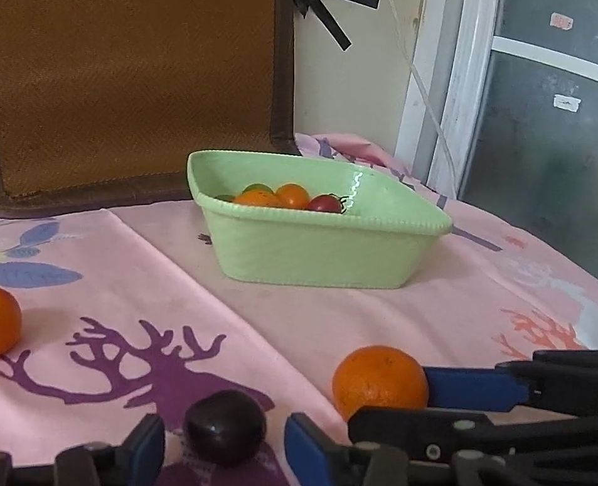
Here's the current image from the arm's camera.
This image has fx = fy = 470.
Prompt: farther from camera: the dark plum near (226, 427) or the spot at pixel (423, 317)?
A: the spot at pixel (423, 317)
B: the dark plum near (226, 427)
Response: A

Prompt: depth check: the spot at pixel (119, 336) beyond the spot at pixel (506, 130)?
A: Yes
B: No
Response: B

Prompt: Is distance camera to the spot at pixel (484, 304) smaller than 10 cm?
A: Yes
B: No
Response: B

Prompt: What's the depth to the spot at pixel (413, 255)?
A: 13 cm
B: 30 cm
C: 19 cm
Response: B

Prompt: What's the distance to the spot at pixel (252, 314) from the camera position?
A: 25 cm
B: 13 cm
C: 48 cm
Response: A

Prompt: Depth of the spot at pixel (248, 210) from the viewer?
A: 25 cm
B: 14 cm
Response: A

